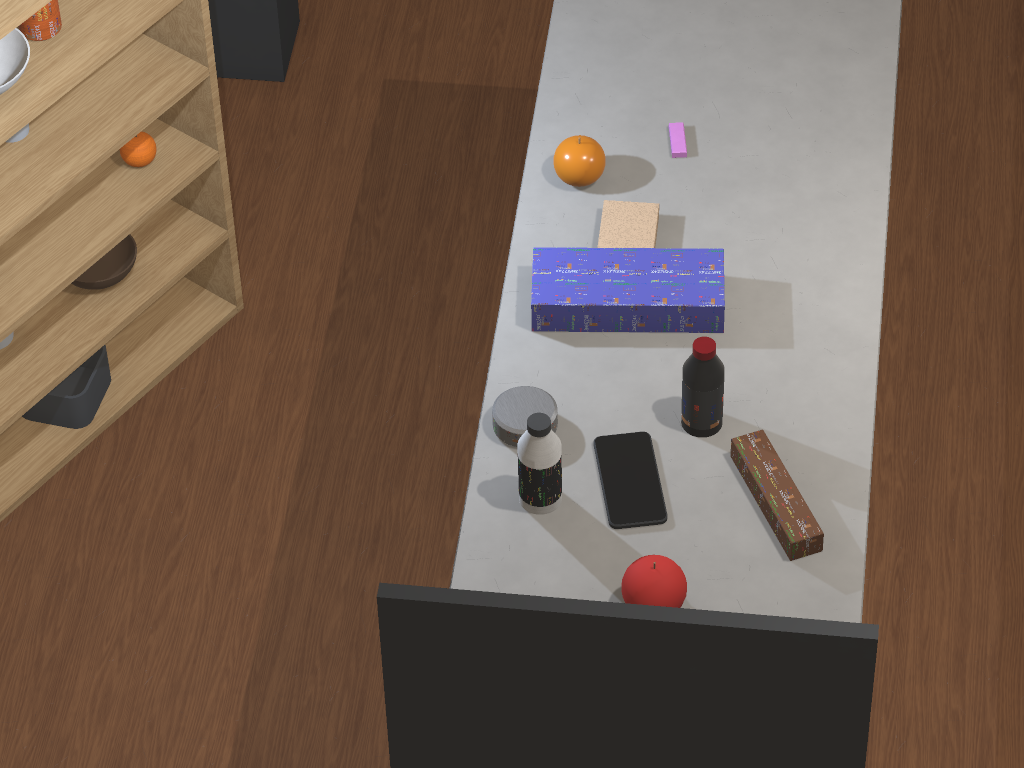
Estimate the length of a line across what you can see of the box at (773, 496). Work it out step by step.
Real size ~ 5.3 cm
Opposite edges: (758, 505), (794, 484)
Size in the image = sqrt((794 - 758)**2 + (505 - 484)**2) = 42 px
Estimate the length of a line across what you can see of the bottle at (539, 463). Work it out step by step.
Real size ~ 5.5 cm
Opposite edges: (518, 464), (561, 463)
Size in the image = sqrt((561 - 518)**2 + (464 - 463)**2) = 43 px
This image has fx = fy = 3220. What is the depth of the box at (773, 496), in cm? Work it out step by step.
Depth = focal length * real size / size in the image = 3220 * 5.3 / 42 = 406.3 cm
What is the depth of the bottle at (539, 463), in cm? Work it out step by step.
Depth = focal length * real size / size in the image = 3220 * 5.5 / 43 = 411.9 cm
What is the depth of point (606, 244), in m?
4.402
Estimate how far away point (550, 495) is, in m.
4.086
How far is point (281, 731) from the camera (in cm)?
499.0
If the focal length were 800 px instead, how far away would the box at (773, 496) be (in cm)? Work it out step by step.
Depth = focal length * real size / size in the image = 800 * 5.3 / 42 = 101.0 cm
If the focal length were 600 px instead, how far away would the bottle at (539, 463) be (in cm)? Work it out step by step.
Depth = focal length * real size / size in the image = 600 * 5.5 / 43 = 76.7 cm
